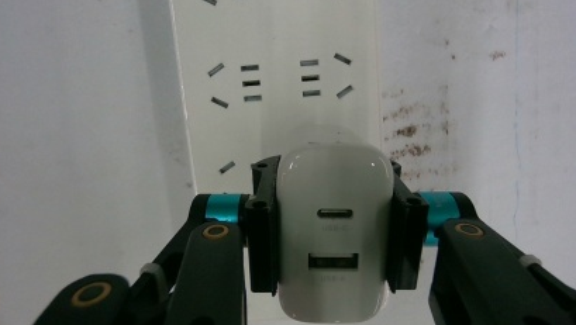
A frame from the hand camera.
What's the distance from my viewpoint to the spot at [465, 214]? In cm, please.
~8.2 centimetres.

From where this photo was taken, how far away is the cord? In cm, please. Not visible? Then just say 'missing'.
missing

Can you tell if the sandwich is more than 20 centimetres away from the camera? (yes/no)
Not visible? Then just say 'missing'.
missing

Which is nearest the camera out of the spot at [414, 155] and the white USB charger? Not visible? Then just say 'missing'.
The white USB charger.

